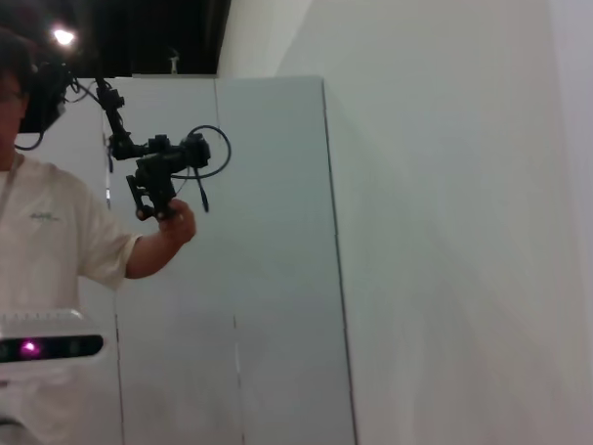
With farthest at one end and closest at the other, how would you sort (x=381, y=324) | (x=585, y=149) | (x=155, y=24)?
1. (x=155, y=24)
2. (x=381, y=324)
3. (x=585, y=149)

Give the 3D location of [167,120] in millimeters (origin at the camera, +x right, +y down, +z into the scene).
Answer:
(-343, -271, 1584)

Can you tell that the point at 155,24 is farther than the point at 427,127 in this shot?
Yes

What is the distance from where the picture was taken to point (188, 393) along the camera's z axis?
1529mm

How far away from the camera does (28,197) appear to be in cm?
117.5

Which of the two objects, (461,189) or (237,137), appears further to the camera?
(237,137)

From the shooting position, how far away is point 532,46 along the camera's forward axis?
0.902m

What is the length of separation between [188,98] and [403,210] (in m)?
0.687

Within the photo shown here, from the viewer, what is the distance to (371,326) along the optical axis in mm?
1486

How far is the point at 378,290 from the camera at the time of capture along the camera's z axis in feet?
4.734

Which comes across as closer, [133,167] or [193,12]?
[133,167]

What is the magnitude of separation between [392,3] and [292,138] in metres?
0.494

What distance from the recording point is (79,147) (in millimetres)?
1509

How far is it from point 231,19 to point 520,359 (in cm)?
228.0

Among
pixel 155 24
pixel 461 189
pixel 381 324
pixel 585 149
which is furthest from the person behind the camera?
pixel 155 24

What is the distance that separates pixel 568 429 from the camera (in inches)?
33.39

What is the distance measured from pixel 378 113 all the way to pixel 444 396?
2.134 feet

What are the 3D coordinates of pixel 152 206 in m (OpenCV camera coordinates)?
(-0.282, -0.031, 1.166)

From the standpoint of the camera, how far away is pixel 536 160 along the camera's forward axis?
0.902 m

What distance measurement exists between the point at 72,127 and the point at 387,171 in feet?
2.611

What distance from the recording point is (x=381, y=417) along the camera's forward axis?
1.451 metres

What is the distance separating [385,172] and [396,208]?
3.85 inches

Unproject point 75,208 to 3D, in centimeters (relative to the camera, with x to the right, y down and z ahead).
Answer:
(-45.9, -2.9, 124.4)
